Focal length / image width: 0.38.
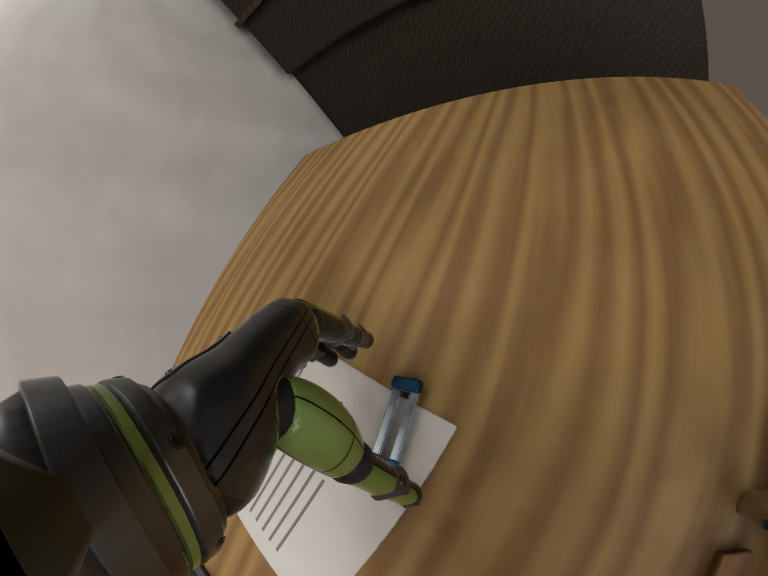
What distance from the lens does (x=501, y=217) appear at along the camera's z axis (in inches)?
10.22

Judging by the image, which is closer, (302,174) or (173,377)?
(173,377)

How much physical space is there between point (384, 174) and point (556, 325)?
13.48 inches

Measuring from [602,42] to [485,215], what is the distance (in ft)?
2.706

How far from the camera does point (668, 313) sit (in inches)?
5.17

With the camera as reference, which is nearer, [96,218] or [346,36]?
[96,218]

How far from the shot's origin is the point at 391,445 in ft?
0.640

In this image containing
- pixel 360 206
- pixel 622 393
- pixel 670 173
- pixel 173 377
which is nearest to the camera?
pixel 173 377

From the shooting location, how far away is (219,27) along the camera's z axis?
2.130 ft

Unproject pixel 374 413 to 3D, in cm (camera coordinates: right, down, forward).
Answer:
(-0.8, 10.1, 21.8)

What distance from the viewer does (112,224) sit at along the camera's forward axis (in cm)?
54.7

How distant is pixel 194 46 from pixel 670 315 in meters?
1.312

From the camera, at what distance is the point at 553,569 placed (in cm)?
9.1

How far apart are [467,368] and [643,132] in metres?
0.339

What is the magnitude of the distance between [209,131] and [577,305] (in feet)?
3.471

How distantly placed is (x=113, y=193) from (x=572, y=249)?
1006mm

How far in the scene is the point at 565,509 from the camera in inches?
4.39

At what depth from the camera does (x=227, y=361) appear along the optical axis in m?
0.078

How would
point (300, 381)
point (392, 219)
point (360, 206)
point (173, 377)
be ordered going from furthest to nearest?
1. point (360, 206)
2. point (392, 219)
3. point (300, 381)
4. point (173, 377)

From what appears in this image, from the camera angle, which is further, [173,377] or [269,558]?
[269,558]

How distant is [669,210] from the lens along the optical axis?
0.158 meters

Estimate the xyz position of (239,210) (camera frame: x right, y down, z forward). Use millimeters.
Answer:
(-490, -263, 877)

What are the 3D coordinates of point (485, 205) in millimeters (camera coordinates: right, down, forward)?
(105, -85, 279)
